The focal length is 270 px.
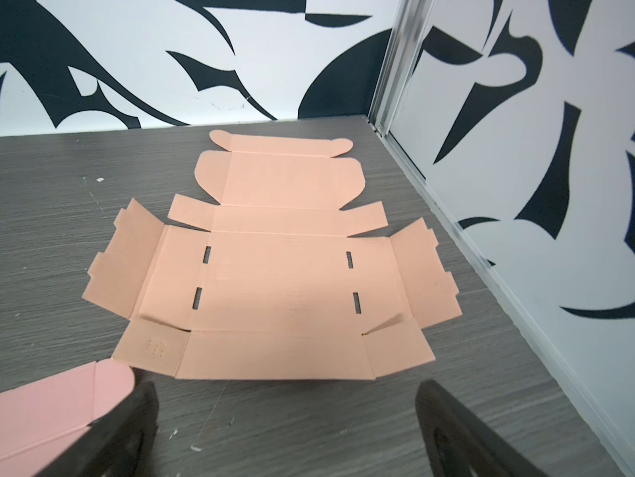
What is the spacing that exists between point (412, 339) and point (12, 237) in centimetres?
38.2

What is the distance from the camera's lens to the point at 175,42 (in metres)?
0.353

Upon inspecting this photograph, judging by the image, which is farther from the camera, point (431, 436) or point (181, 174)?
point (181, 174)

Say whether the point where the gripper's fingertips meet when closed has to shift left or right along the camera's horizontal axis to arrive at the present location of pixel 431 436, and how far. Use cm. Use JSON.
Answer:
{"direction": "right", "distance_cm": 4.7}

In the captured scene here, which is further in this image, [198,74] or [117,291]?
[198,74]

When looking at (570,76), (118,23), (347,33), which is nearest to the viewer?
(570,76)

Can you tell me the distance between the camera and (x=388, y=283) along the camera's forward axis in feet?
0.853

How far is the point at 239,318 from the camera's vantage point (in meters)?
0.220

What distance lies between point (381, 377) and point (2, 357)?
0.942 ft

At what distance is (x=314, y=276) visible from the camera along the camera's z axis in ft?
0.845

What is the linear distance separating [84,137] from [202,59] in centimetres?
19.6

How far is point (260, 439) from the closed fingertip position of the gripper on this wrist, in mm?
115

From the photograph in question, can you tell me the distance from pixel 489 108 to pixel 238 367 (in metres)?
0.376

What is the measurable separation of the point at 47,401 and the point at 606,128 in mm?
469

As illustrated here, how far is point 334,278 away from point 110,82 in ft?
1.343

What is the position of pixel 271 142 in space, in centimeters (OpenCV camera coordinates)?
(-6.9, -13.0, 38.3)

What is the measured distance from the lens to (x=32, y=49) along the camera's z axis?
306 millimetres

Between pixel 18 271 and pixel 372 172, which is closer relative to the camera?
pixel 18 271

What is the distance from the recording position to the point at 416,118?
45.9 cm

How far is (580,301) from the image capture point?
275 mm

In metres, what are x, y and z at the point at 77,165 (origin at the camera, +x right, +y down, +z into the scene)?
(-0.303, -0.087, 0.307)

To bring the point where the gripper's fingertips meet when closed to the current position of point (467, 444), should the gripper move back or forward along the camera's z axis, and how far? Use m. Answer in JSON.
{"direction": "back", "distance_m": 0.020}

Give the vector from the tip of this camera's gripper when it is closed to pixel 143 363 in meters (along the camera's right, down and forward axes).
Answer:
(-0.109, 0.029, 0.079)

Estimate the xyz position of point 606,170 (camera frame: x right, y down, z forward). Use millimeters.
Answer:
(237, -53, 249)

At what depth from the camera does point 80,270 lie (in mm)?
224

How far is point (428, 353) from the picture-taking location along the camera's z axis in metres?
0.198

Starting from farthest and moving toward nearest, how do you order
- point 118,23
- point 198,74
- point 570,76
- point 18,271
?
1. point 198,74
2. point 118,23
3. point 570,76
4. point 18,271
